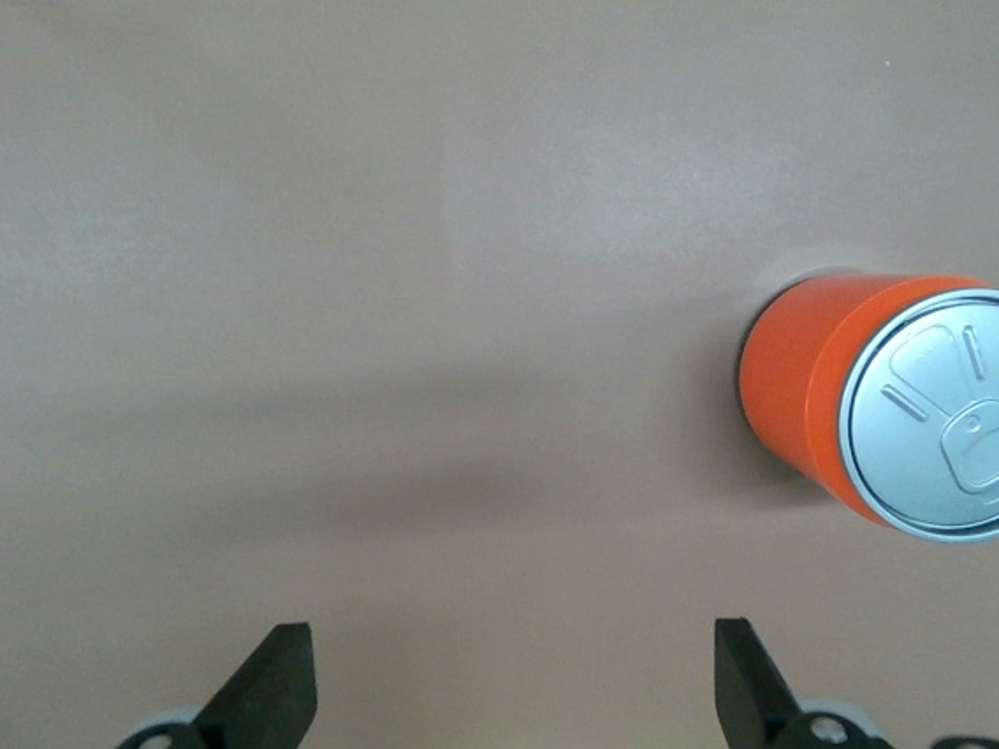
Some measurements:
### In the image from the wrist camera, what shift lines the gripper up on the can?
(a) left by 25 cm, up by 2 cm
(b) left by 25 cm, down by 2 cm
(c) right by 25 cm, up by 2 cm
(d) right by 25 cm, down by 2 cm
(c) right by 25 cm, up by 2 cm

